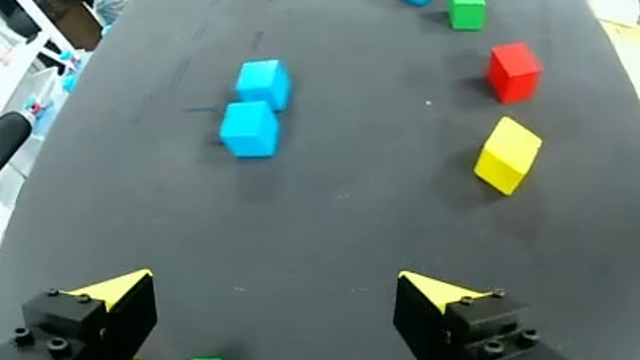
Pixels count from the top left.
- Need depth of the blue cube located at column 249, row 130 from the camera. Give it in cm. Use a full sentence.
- In this image, the depth of the blue cube located at column 249, row 130 is roughly 22.8 cm.
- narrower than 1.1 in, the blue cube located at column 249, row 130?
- no
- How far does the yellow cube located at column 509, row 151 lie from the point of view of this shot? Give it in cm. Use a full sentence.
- In this image, the depth of the yellow cube located at column 509, row 151 is roughly 15.8 cm.
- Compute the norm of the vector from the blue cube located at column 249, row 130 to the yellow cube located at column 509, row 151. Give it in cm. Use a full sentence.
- Measured in 3D, the distance from the blue cube located at column 249, row 130 to the yellow cube located at column 509, row 151 is 16.9 cm.
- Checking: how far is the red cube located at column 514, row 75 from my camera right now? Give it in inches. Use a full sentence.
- The distance between the lens and the red cube located at column 514, row 75 is 7.1 in.
